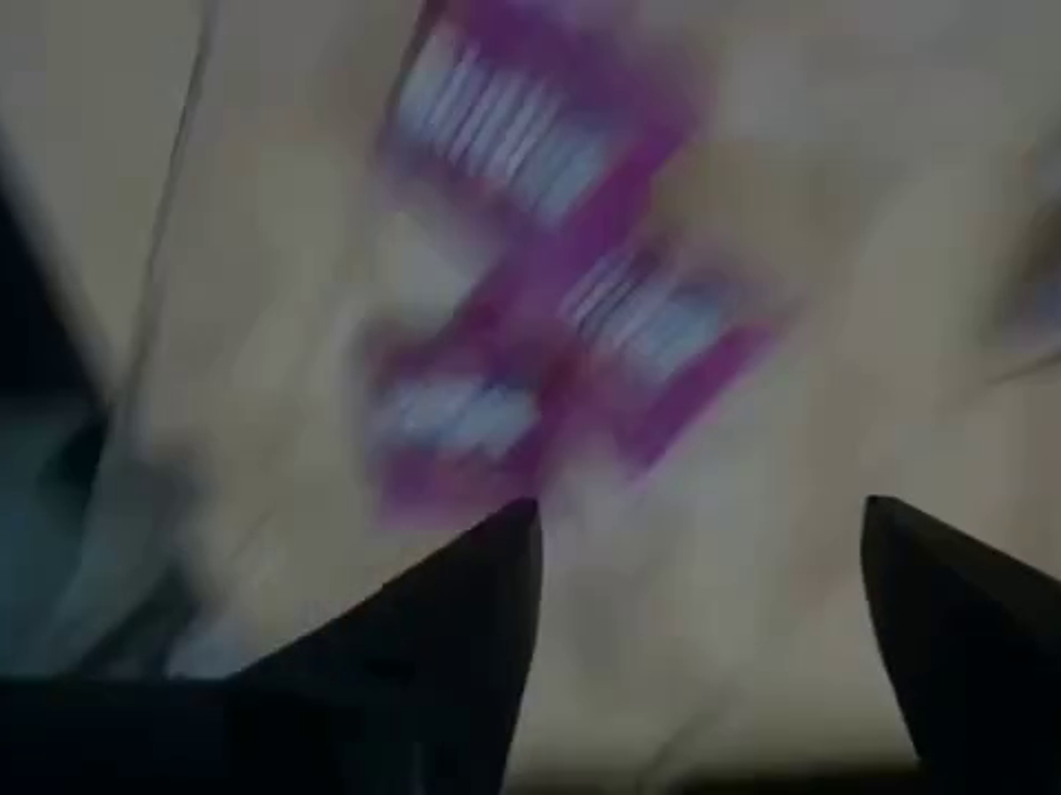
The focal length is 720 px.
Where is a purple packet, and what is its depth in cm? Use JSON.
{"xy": [536, 124], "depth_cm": 20.9}
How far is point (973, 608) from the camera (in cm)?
7.3
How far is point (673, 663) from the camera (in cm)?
29.4
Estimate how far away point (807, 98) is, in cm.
20.4
